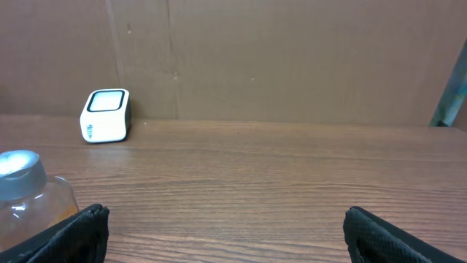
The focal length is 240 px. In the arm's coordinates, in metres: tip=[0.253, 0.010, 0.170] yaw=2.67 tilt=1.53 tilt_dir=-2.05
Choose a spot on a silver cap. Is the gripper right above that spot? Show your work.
Silver cap: at (23, 176)
Where the gripper would land: below the image
Offset right in the image ≈ -0.146 m
Offset up in the image ≈ 0.064 m
Image right, in the arm's axes = (cos(yaw), sin(yaw)) = (cos(2.67), sin(2.67)) = (-0.891, 0.454)
Image up, in the arm's axes = (-sin(yaw), cos(yaw)) = (-0.454, -0.891)
Move = offset right × image right + offset up × image up = -0.146 × (-0.891, 0.454) + 0.064 × (-0.454, -0.891) = (0.101, -0.123) m
Target = tip + move = (0.253, 0.010) + (0.101, -0.123) = (0.354, -0.113) m
Distance to move = √(0.101² + (-0.123)²) = 0.159 m
Lined up (within 0.02 m)? 0.159 ≥ 0.02, so no
